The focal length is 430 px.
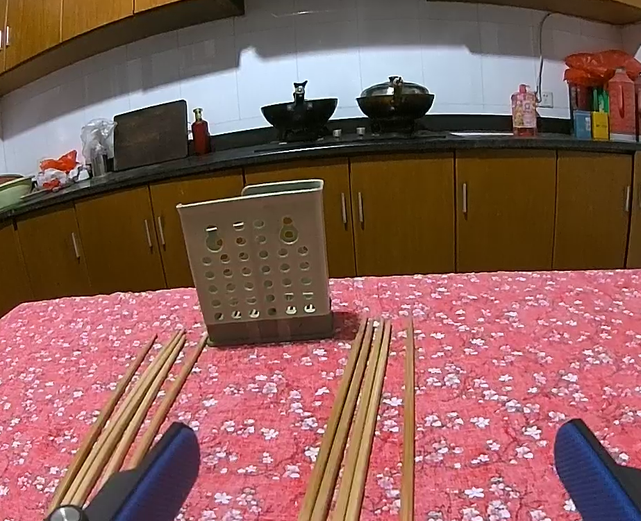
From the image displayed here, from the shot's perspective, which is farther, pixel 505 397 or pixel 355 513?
pixel 505 397

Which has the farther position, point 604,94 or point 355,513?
point 604,94

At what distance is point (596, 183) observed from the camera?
142.2 centimetres

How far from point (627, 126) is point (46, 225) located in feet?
8.52

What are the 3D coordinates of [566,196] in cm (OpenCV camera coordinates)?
(93.9, -27.1, 145.0)

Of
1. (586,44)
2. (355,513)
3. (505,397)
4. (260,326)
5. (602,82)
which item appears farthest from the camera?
(586,44)

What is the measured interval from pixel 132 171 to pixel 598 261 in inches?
79.50

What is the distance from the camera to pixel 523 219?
1.49m

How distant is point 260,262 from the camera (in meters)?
0.39

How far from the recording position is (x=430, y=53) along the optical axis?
184.4 cm

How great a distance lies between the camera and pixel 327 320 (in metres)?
0.41

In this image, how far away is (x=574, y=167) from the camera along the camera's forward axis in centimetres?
141.4

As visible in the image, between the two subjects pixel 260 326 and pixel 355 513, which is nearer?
pixel 355 513

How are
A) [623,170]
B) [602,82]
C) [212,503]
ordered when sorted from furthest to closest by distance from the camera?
[602,82] > [623,170] > [212,503]

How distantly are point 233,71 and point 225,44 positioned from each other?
0.498ft

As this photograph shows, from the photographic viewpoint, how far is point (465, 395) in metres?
0.29

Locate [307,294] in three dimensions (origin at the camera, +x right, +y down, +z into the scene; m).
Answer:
(-0.012, 0.031, 0.400)

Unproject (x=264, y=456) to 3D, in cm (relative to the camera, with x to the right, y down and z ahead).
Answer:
(-4.0, 12.6, 25.5)

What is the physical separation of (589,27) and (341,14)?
1.31 m

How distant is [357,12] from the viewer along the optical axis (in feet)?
5.93

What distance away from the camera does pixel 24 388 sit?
357mm

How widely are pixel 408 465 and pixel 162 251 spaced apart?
153.3 cm

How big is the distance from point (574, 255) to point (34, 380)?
1.77m
